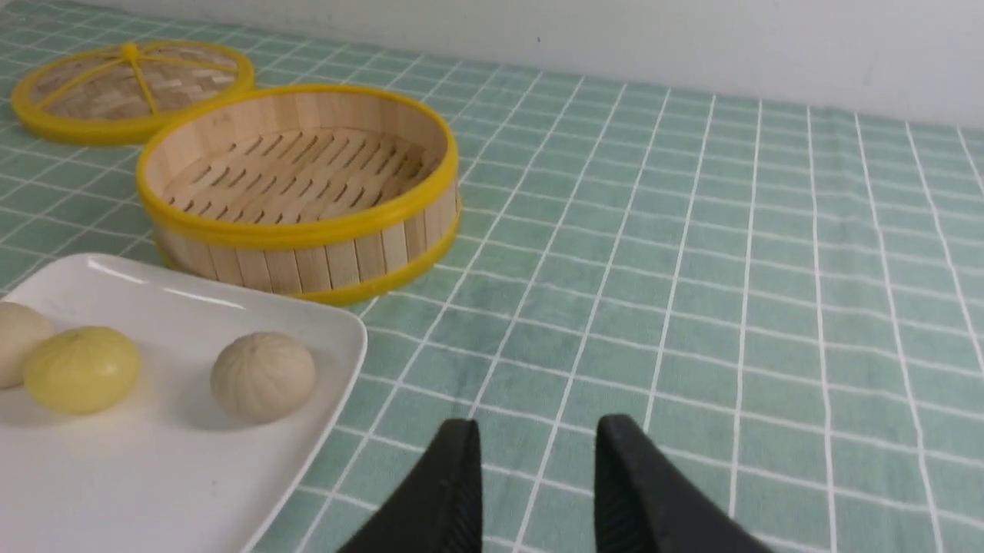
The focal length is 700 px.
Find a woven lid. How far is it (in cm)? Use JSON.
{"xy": [97, 100], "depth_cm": 64.9}
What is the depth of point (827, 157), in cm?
63.9
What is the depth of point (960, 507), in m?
0.351
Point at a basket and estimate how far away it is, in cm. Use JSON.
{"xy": [298, 177], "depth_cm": 54.6}
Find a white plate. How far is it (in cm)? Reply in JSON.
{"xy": [148, 477], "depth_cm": 35.4}
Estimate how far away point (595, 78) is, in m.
0.773
